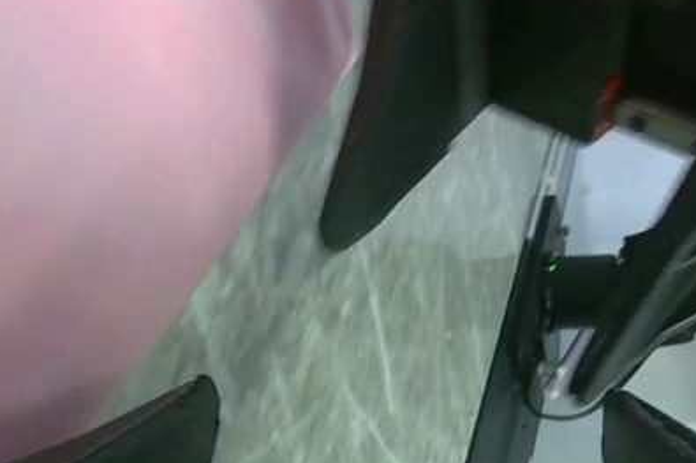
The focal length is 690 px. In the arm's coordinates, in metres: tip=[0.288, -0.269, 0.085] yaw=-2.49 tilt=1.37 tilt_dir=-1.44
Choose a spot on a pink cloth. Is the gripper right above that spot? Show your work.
Pink cloth: pixel (103, 64)
Going straight down, the gripper lands at: (140, 400)
Gap right in the image: about -0.024 m
Gap up in the image: about 0.081 m
Image right, in the arm's axes = (cos(yaw), sin(yaw)) = (cos(-2.49), sin(-2.49)) = (-0.795, -0.606)
Image up, in the arm's axes = (-sin(yaw), cos(yaw)) = (0.606, -0.795)
Move = gap right * image right + gap up * image up = -0.024 * (-0.795, -0.606) + 0.081 * (0.606, -0.795) = (0.068, -0.050) m
New position = tip + move = (0.288, -0.269) + (0.068, -0.050) = (0.356, -0.319) m
Distance to move = sqrt(0.068^2 + (-0.050)^2) = 0.084 m
Lined up (within 0.02 m)? 0.084 >= 0.02, so no
